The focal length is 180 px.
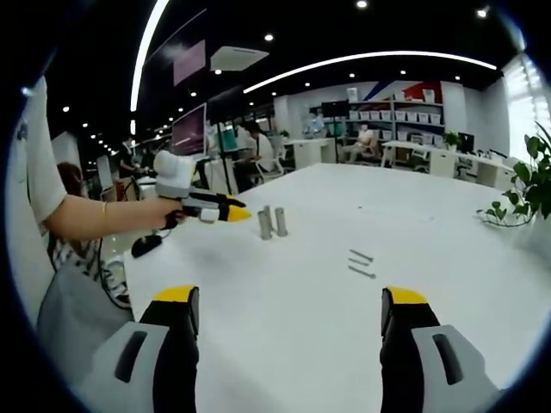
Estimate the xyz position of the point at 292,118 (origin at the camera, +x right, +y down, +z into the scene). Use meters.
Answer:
(0.258, -3.168, 5.755)

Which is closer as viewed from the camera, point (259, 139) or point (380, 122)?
point (259, 139)

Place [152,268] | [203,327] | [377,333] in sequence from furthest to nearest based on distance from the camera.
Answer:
[152,268], [203,327], [377,333]

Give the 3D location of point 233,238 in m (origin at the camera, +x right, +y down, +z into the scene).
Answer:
(-0.123, 0.070, 0.426)

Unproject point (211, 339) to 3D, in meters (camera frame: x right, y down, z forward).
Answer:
(-0.098, 0.173, 0.185)

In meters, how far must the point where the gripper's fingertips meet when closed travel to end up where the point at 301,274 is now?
0.177

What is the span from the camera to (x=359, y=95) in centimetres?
434.6

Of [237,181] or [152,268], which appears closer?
[152,268]

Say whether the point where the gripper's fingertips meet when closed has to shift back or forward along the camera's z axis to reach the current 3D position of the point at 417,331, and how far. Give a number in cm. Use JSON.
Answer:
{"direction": "back", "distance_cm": 7.3}

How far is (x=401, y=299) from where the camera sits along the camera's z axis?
8.2 cm

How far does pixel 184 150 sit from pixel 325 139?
3.473 metres

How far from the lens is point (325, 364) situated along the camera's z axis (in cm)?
14.5

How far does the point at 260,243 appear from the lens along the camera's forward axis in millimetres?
395

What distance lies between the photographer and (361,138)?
394.1 cm

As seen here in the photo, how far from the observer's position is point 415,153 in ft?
11.146

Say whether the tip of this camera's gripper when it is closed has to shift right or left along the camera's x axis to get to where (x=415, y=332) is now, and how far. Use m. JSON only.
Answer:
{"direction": "right", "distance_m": 0.056}

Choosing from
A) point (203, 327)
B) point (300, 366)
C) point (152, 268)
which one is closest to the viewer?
point (300, 366)

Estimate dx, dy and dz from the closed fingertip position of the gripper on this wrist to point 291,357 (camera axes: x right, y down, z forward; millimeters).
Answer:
(4, 109, 35)

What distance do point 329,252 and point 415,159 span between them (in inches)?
178.21

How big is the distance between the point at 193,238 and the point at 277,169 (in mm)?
2076

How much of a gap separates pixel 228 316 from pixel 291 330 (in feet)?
0.308

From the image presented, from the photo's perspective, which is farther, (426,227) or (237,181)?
(237,181)

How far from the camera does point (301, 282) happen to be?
27.5cm

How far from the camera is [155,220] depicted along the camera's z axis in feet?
0.831

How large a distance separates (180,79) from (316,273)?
805 millimetres

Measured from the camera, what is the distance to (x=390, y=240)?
1.104 ft

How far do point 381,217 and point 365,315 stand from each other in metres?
0.298
